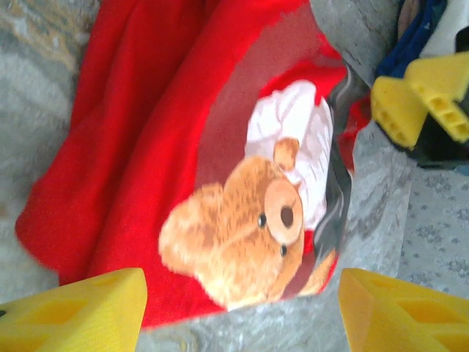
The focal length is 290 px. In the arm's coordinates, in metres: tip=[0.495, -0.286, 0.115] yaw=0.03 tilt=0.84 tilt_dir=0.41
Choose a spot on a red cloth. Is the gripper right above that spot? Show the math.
Red cloth: at (162, 58)
Spot straight below the gripper: (153, 238)
Error right in the image ~ 0.017 m
Error up in the image ~ 0.085 m
Image right, in the arm's axes = (cos(yaw), sin(yaw)) = (cos(0.03), sin(0.03)) = (1.000, 0.030)
Image up, in the arm's axes = (-sin(yaw), cos(yaw)) = (-0.030, 1.000)
Move = error right * image right + error up * image up = 0.017 * (1.000, 0.030) + 0.085 * (-0.030, 1.000) = (0.014, 0.086) m
Target = tip + move = (0.495, -0.286) + (0.014, 0.086) = (0.509, -0.200) m
Length of the move = sqrt(0.014**2 + 0.086**2) = 0.087 m
Lined up (within 0.02 m)? 0.087 >= 0.02, so no
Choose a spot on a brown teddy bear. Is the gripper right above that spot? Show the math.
Brown teddy bear: at (235, 236)
Spot straight below the gripper: (153, 238)
Error right in the image ~ 0.050 m
Error up in the image ~ -0.011 m
Image right, in the arm's axes = (cos(yaw), sin(yaw)) = (cos(0.03), sin(0.03)) = (1.000, 0.030)
Image up, in the arm's axes = (-sin(yaw), cos(yaw)) = (-0.030, 1.000)
Move = error right * image right + error up * image up = 0.050 * (1.000, 0.030) + (-0.011) * (-0.030, 1.000) = (0.050, -0.009) m
Target = tip + move = (0.495, -0.286) + (0.050, -0.009) = (0.545, -0.295) m
Length of the move = sqrt(0.050**2 + (-0.009)**2) = 0.051 m
Lined up (within 0.02 m)? 0.051 >= 0.02, so no
